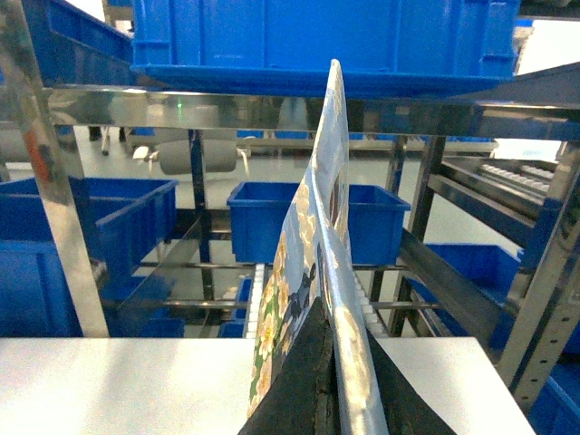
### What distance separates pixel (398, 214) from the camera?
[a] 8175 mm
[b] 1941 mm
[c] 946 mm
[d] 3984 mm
[c]

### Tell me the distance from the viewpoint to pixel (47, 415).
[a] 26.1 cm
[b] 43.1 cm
[b]

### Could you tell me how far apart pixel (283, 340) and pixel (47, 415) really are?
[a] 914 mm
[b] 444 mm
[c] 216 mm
[b]

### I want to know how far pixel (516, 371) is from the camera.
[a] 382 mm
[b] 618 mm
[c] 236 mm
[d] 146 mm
[b]

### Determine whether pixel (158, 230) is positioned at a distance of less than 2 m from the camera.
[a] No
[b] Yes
[b]

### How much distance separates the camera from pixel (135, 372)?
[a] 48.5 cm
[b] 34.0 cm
[a]

